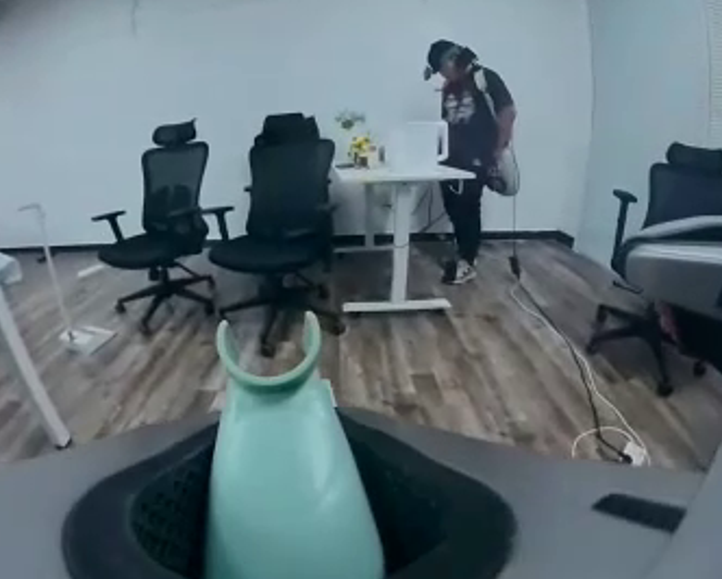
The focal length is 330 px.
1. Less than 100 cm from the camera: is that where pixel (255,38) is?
Nope.
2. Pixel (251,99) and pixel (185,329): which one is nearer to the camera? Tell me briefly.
It looks like pixel (185,329) is nearer.
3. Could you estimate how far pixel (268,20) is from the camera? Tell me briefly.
About 203 cm from the camera.
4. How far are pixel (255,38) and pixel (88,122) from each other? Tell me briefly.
Roughly 179 cm in a straight line.
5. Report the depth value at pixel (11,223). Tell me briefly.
Maybe 238 cm.
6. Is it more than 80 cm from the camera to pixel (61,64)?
Yep.
